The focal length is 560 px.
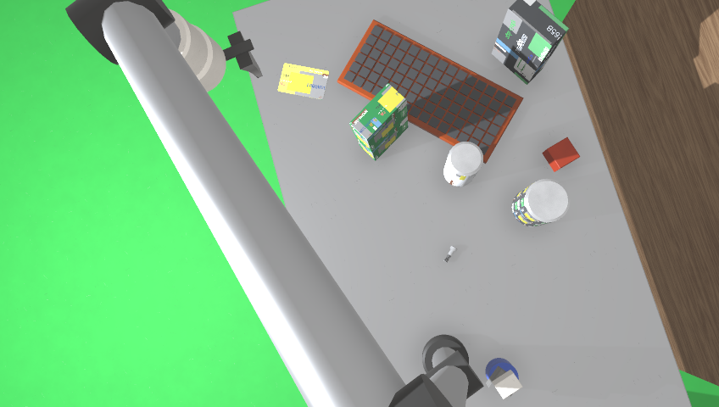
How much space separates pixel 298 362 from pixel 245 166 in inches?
4.98

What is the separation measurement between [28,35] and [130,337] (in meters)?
1.18

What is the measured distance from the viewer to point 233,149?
0.34 meters

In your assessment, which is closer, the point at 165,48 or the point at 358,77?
the point at 165,48

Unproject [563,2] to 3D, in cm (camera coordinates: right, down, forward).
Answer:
(68.8, -67.6, 187.7)

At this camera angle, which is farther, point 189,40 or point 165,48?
point 189,40

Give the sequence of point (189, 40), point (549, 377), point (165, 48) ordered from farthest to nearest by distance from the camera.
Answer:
point (549, 377)
point (189, 40)
point (165, 48)

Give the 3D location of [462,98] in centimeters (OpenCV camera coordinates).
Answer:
(17.9, -18.1, 96.4)

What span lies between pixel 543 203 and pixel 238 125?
4.413ft

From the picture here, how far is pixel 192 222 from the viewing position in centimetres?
192.9

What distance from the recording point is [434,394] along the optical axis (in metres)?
0.24

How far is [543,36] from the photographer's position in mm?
798

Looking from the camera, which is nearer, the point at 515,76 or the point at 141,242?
the point at 515,76

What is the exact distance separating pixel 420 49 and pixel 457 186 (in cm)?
25.1

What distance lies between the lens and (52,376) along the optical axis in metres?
1.92

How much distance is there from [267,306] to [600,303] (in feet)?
2.60

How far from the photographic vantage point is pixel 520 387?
0.82 m

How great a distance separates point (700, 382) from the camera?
5.634ft

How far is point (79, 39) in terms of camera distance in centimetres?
204.1

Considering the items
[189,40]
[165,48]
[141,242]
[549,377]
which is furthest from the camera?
[141,242]

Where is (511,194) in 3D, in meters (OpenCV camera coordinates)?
(0.262, -0.015, 0.957)

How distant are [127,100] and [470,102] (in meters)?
1.47

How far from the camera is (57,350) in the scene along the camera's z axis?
6.337ft
